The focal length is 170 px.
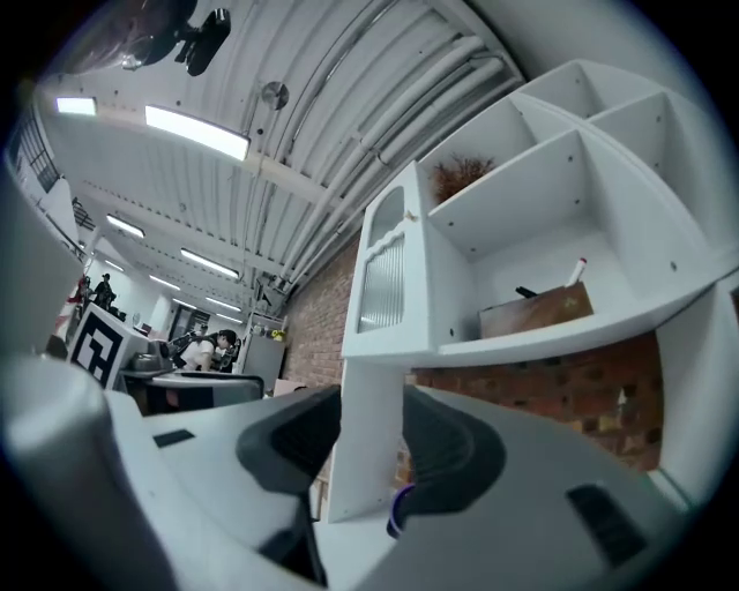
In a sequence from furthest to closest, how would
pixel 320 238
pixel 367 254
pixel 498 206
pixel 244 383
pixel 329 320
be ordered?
1. pixel 320 238
2. pixel 329 320
3. pixel 367 254
4. pixel 498 206
5. pixel 244 383

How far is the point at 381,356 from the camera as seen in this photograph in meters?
0.357

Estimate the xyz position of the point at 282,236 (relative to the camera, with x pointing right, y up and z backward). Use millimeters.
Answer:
(-1284, 921, -2347)

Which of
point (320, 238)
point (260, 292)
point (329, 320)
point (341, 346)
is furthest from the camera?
point (260, 292)

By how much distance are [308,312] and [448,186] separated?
1955 mm

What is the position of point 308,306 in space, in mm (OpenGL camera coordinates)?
(-767, -106, -2150)

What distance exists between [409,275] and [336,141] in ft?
5.247

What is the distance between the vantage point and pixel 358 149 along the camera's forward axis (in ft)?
3.142

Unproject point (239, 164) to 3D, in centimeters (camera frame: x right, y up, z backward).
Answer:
(-118.1, 122.2, -113.6)

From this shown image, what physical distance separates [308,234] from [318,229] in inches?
8.39

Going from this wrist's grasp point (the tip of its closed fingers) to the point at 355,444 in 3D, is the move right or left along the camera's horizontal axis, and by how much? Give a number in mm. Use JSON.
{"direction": "left", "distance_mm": 32}

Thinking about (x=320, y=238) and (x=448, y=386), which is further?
(x=320, y=238)

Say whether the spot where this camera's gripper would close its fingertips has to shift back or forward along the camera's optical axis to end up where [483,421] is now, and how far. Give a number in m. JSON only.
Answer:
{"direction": "back", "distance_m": 0.064}

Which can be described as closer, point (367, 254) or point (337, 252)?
point (367, 254)

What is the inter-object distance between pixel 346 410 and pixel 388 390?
0.515ft

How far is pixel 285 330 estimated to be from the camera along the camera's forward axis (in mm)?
2820

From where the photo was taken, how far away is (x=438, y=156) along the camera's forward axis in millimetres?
483

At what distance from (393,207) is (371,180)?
86.5 cm

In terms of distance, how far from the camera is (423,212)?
393 millimetres

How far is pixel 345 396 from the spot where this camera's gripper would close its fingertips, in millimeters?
393

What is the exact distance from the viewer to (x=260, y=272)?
3.317m

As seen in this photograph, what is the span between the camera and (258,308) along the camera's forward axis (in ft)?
12.535

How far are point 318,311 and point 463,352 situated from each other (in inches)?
67.19

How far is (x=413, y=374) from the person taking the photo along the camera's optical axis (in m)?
0.615

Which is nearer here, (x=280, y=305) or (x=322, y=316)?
(x=322, y=316)

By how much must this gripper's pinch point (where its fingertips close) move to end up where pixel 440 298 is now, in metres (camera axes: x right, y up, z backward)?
(0.142, 0.053, -0.211)

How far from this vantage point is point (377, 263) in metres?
0.508
